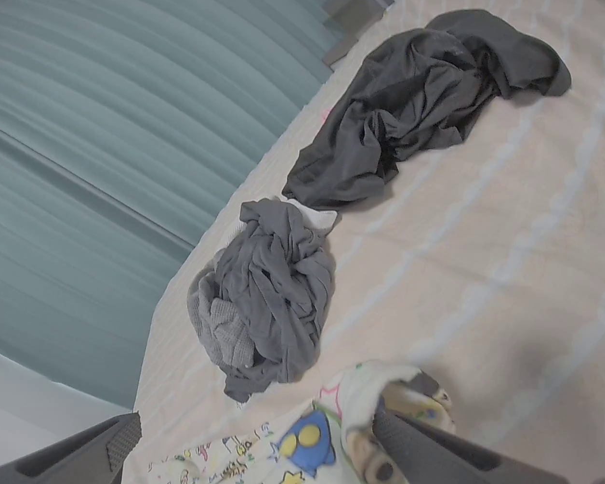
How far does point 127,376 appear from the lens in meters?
1.445

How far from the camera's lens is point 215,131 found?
1207 millimetres

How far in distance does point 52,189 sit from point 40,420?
1.666 m

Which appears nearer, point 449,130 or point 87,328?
point 449,130

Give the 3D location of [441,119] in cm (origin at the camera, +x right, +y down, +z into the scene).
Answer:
(15.7, -13.9, 26.0)

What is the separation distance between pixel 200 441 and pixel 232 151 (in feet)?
4.205

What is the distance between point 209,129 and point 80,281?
1.180 meters

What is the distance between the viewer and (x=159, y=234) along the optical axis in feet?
4.084

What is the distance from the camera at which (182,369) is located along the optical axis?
1.489ft

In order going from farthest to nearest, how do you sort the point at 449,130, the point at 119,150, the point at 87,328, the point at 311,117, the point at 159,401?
the point at 87,328 → the point at 119,150 → the point at 311,117 → the point at 159,401 → the point at 449,130

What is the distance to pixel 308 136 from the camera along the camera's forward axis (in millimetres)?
703

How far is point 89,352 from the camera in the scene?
1.264 m

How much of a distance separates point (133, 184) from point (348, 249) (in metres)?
1.265

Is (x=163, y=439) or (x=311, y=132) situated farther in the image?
(x=311, y=132)

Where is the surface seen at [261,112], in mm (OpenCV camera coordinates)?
(-191, -684, 1261)

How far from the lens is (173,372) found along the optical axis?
483 mm

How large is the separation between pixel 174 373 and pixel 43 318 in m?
1.567

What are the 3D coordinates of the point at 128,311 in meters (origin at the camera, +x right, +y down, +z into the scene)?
(-1.114, 0.416, 1.307)

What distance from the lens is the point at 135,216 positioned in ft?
3.832

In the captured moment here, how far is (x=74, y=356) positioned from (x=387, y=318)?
7.001 feet

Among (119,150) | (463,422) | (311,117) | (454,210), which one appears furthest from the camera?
(119,150)

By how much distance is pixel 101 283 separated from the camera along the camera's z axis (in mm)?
1189

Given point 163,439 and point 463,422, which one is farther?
point 163,439
